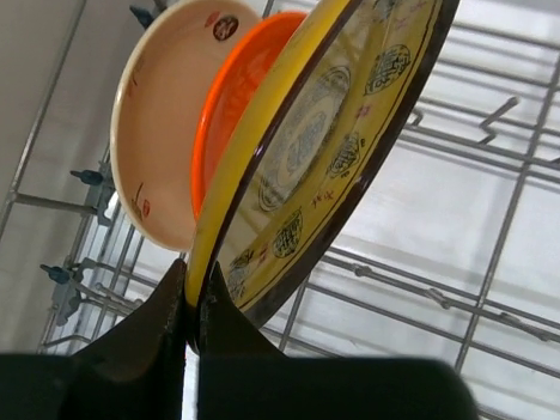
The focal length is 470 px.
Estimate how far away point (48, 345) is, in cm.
32.1
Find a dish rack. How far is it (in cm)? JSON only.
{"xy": [498, 141], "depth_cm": 32.6}
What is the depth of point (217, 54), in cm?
28.3
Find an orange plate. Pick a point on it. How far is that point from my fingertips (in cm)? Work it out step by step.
Where the fingertips would meet: at (196, 267), depth ≈ 14.9 cm
Orange plate: at (254, 55), depth ≈ 23.2 cm
Ahead = object depth - fingertip depth = 23.2 - 14.9 = 8.3 cm
Right of the fingertips ≈ 2.5 cm
Down from the fingertips ≈ -9.5 cm
Total distance = √(ahead² + right² + down²) = √(8.3² + 2.5² + (-9.5)²) = 12.9 cm
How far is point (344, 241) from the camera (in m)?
0.339
